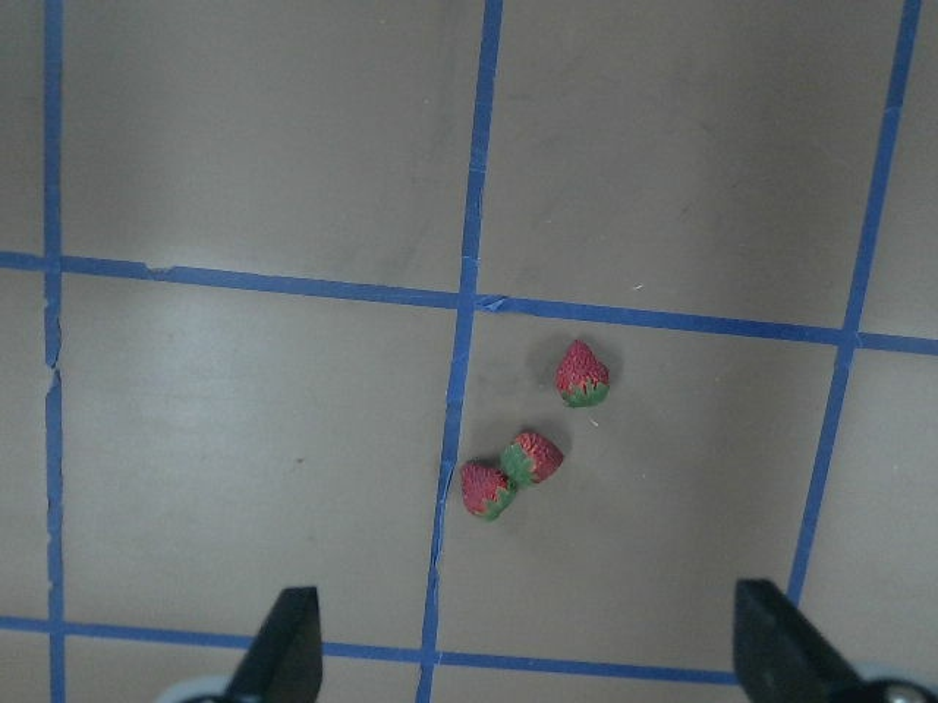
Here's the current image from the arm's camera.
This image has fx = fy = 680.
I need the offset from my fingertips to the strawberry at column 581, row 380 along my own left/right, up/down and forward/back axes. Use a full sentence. I can touch the strawberry at column 581, row 380 with my fingertips by moving 48 mm right, 18 mm up and 235 mm forward.
